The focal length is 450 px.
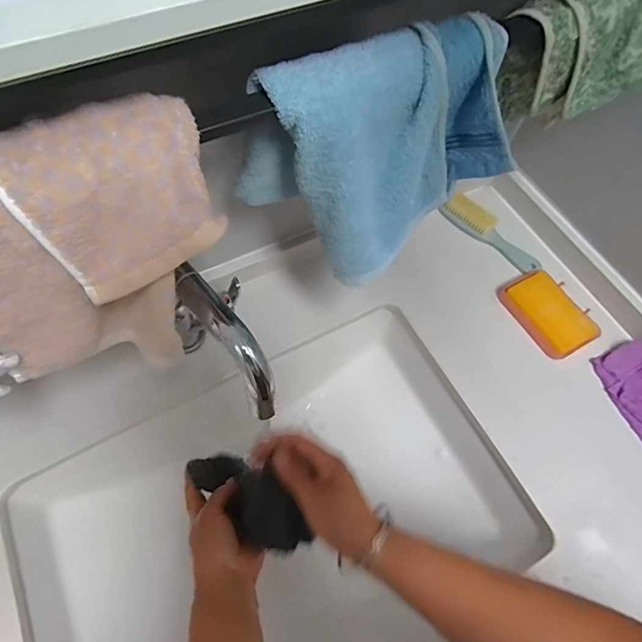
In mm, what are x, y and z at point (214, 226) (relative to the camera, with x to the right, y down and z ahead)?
(-65, -57, 269)

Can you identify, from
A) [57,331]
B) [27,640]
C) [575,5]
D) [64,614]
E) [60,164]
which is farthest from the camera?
[64,614]

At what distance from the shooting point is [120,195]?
0.25 metres

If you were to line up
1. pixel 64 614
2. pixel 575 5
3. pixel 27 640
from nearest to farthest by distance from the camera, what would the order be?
pixel 575 5
pixel 27 640
pixel 64 614

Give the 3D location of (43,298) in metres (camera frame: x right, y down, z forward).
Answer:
(-0.178, -0.014, 0.279)

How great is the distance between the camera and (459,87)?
0.34 metres

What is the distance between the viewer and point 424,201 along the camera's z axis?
1.358 ft

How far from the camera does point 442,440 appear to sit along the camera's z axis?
0.62 metres

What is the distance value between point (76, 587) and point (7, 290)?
424 millimetres

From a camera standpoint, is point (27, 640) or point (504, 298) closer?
point (27, 640)

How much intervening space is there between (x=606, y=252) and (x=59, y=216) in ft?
2.93

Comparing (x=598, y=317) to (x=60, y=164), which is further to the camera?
(x=598, y=317)

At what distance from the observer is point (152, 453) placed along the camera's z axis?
63.7 cm

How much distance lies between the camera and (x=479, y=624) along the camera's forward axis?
1.119 feet

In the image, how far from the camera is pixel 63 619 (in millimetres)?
479

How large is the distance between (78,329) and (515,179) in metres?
0.61

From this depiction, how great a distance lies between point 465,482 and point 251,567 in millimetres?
308

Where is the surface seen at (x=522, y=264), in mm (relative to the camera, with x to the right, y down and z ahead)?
(281, -79, 647)

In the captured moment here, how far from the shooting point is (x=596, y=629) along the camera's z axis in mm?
320

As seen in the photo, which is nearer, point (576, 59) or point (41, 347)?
point (41, 347)

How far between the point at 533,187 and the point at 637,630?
52.8 cm

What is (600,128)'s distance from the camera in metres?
0.71

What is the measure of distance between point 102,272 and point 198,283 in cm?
7.6
